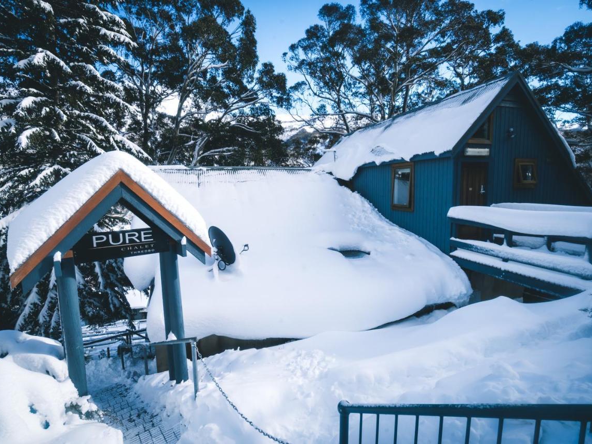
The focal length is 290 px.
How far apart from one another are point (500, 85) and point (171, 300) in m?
10.6

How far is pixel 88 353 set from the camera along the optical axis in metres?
8.15

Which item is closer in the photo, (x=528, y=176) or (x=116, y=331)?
(x=528, y=176)

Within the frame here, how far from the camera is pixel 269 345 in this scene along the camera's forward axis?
6.46 m

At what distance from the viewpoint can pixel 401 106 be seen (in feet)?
79.6

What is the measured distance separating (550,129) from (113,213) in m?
16.4

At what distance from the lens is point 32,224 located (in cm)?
350

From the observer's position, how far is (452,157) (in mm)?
8541

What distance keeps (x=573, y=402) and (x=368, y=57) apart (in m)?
23.5

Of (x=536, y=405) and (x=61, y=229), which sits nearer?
(x=536, y=405)

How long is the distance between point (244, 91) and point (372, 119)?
1055 cm

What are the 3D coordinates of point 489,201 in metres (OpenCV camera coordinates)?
(6.21, -0.65, 9.36)

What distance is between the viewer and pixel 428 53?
2132cm

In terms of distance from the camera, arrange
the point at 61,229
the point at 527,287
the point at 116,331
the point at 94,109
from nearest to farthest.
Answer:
the point at 61,229 → the point at 527,287 → the point at 94,109 → the point at 116,331

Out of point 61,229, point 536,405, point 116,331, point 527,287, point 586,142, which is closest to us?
point 536,405

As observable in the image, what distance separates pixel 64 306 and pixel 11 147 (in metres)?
6.44

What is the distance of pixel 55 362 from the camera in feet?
12.7

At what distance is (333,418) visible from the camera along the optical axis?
3.74 m

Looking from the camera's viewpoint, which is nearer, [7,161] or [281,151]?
[7,161]

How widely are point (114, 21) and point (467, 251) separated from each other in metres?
13.1

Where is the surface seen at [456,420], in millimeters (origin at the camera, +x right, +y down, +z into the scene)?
(1695, 2099, 3089)

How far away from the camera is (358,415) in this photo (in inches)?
148

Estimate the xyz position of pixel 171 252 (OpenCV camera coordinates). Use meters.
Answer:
(-1.96, 0.48, 4.56)
